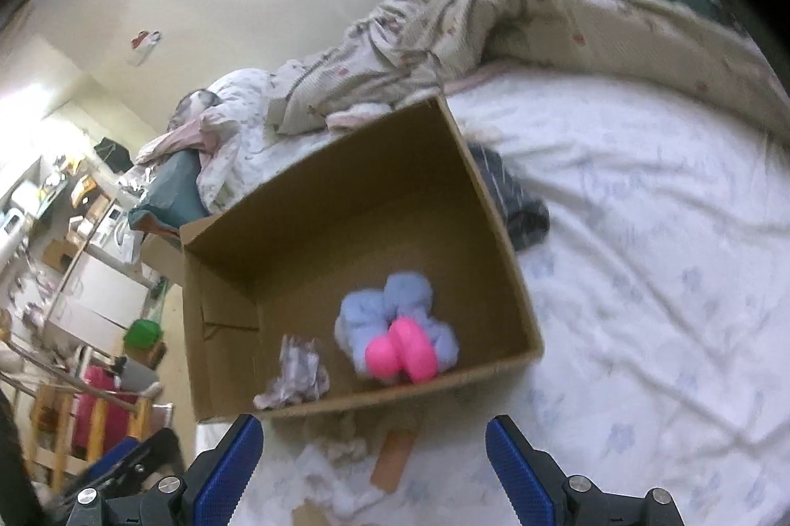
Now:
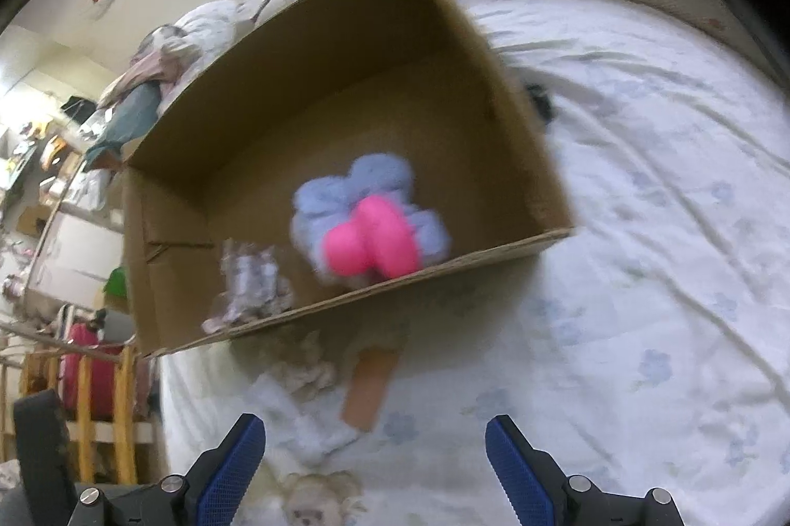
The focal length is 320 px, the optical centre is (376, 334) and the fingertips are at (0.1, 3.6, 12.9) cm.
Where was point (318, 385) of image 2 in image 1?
[352, 455]
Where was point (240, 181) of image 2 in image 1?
[286, 276]
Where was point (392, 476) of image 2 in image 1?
out of view
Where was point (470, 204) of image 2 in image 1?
[476, 316]
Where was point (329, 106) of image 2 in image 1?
[365, 219]
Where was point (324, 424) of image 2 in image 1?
[356, 486]
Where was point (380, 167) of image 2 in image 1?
[408, 285]
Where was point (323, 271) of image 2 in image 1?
[362, 372]
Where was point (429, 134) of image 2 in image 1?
[446, 254]
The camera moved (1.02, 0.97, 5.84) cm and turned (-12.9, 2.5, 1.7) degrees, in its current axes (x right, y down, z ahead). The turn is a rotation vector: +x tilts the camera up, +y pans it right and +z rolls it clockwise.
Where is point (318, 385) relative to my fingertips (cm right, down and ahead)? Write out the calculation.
Match in image 1: (352, 455)
Lens distortion: small
Without the rotation = (352, 455) rotated by (12.9, -2.5, -1.7) degrees = (342, 379)
Shift in x = 342 - 318 = 24 px
Pixels from centre = 342 - 376 = -34 px
Depth = (focal length * move right - pixels from centre * move ahead) / shift = (320 * 1.02 - (-34) * 5.84) / 24 = (326.4 - (-198.56)) / 24 = 524.96 / 24 = 21.9 cm
Right of the camera ≈ -4.1 cm
Down from the camera ≈ 3.6 cm
From the fingertips = (right, down, depth) - fingertips = (-4.1, 3.6, 21.9) - (0.1, 3.6, 12.9) = (-4.2, 0.0, 9.0) cm
Between the fingers? no
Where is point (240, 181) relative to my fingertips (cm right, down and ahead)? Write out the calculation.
Match in image 1: (286, 276)
Lens distortion: too large to triangulate
Depth ≈ 26.3 cm
Right of the camera ≈ -13.2 cm
Down from the camera ≈ -14.8 cm
From the fingertips = (right, down, depth) - fingertips = (-13.2, -14.8, 26.3) - (0.1, 3.6, 12.9) = (-13.3, -18.4, 13.4) cm
Between the fingers? no
